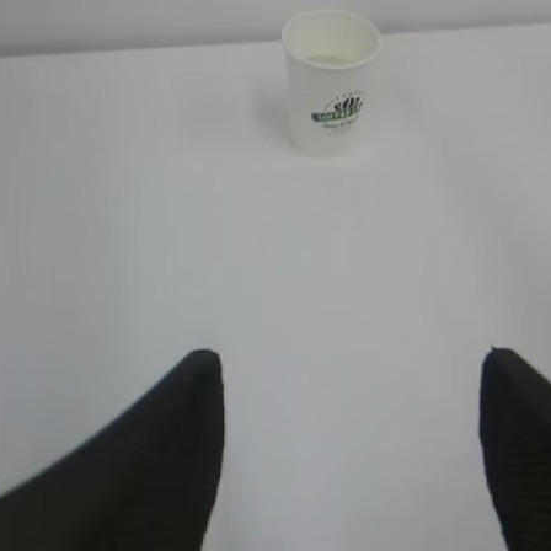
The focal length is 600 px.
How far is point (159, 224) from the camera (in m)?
0.514
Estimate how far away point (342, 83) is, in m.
0.500
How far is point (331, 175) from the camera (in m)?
0.571
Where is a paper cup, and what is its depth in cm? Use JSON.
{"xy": [331, 46], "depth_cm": 56.2}
